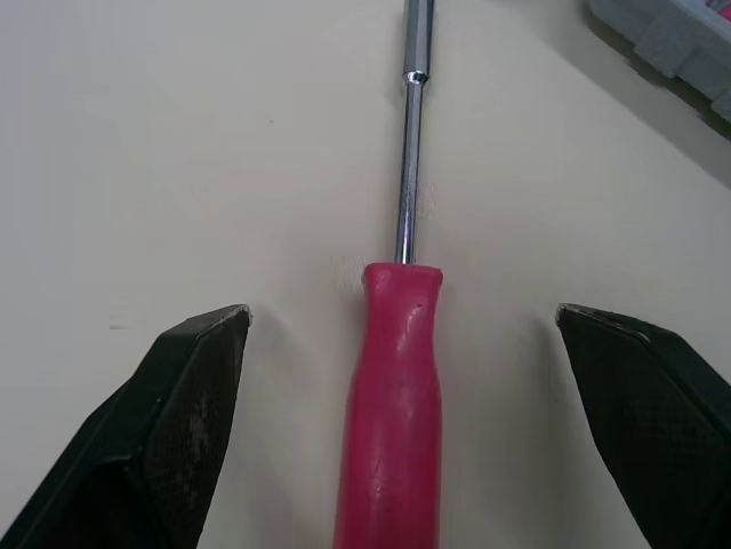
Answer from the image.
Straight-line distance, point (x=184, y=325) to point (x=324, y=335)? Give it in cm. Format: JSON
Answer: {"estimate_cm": 3.5}
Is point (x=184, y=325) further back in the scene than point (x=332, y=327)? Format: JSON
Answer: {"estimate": false}
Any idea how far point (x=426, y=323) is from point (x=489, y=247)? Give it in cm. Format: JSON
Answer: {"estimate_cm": 3.0}
